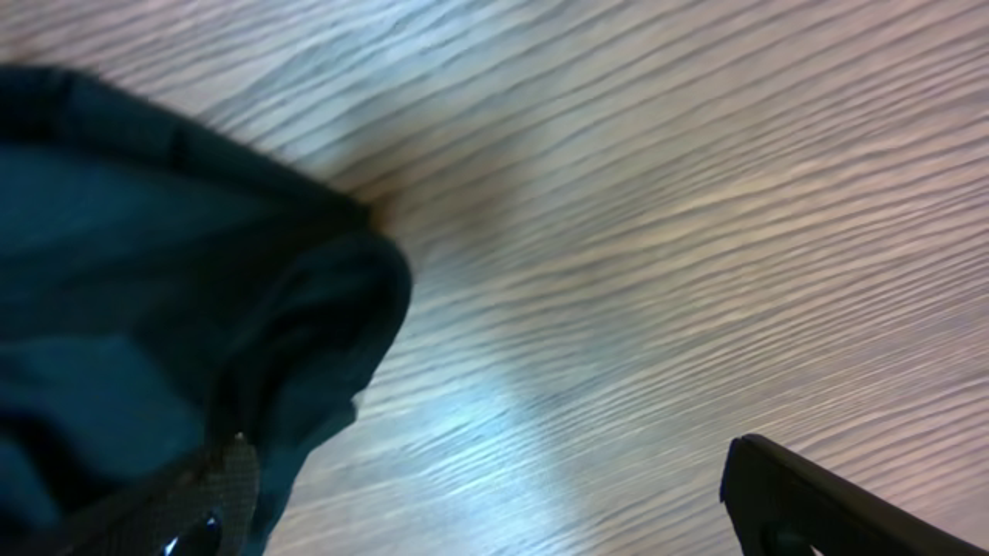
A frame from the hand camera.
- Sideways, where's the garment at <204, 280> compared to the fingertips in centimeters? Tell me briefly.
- 13.1cm left.
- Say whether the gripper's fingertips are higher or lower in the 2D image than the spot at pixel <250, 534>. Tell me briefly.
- The gripper's fingertips are higher in the 2D image.
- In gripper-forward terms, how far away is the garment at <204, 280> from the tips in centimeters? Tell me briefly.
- That'd be 13.3cm.
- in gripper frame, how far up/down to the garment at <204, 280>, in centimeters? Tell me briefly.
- It's 2.5cm down in the gripper's frame.
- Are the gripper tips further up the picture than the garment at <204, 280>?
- No.
